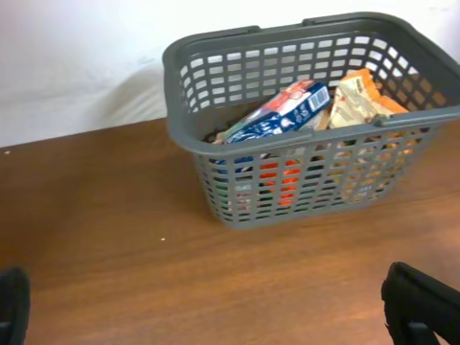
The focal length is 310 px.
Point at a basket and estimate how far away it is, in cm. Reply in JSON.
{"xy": [290, 175], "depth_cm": 45.9}
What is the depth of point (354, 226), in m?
0.607
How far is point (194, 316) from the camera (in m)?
0.516
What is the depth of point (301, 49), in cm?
60.2
